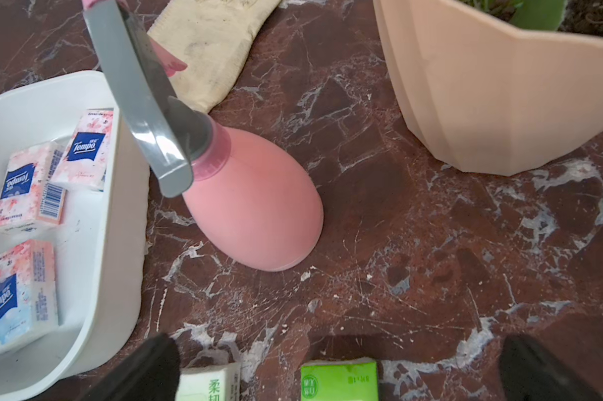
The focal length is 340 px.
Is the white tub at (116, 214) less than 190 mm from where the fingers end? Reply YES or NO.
NO
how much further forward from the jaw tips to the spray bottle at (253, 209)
101 mm
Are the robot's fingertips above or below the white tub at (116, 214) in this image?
below
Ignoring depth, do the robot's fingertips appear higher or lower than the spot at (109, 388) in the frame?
higher
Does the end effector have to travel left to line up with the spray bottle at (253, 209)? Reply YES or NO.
YES
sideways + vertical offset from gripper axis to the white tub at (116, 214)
left by 179 mm / down by 75 mm
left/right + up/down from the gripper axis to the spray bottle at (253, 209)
left by 52 mm / down by 29 mm
